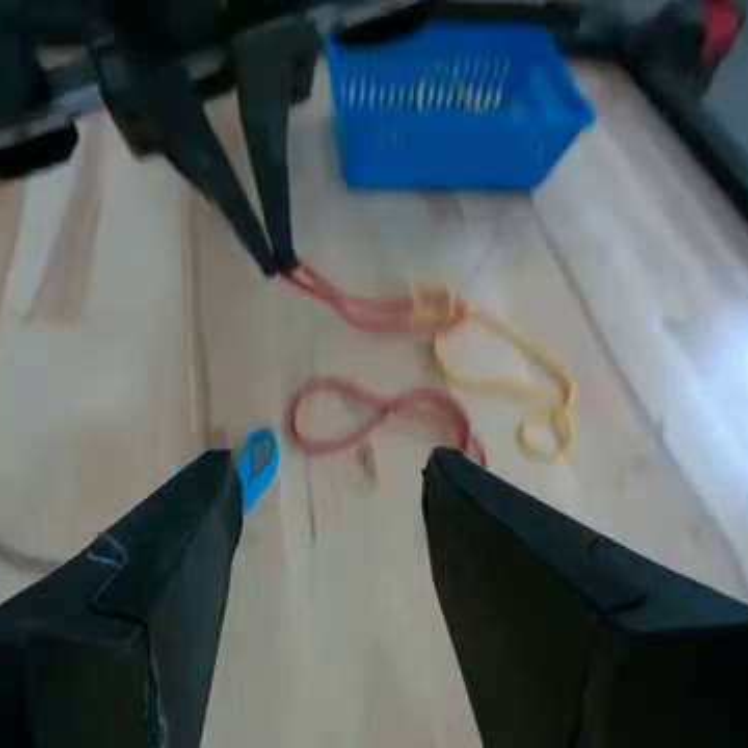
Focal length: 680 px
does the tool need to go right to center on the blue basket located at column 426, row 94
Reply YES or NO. YES.
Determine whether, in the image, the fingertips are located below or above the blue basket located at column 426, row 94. Below.
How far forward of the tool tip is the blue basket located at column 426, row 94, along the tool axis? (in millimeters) 417 mm.
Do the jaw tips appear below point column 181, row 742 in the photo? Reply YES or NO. NO.
